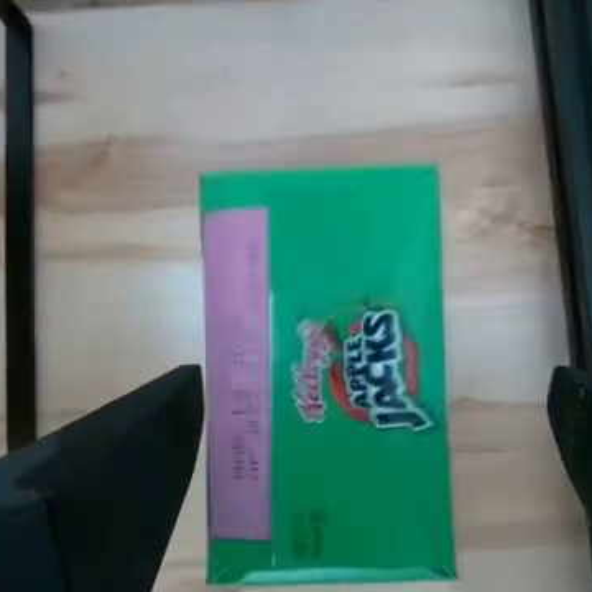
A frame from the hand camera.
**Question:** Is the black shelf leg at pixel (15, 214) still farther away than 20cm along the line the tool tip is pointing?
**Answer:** No

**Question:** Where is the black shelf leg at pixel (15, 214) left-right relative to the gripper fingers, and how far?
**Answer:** Left by 14.0cm

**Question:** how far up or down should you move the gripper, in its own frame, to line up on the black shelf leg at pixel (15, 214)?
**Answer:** Up by 1.3cm

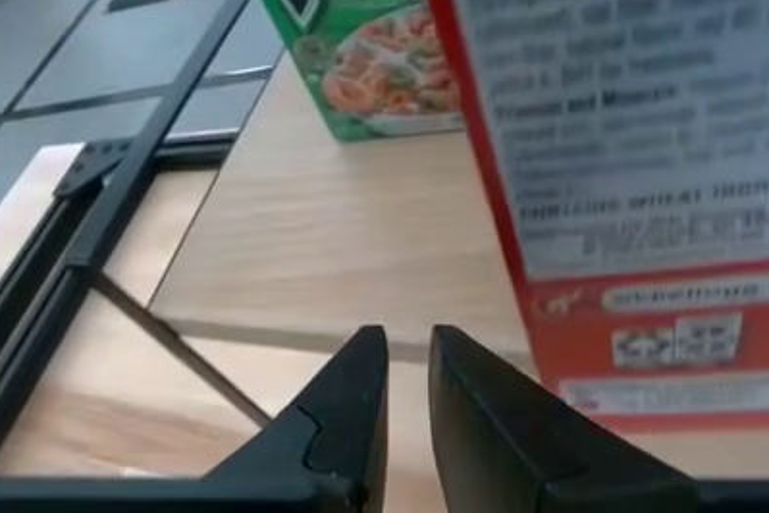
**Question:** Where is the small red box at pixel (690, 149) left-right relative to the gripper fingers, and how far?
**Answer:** Right by 2.7cm

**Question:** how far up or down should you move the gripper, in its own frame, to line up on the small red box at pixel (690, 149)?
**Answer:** Up by 4.2cm

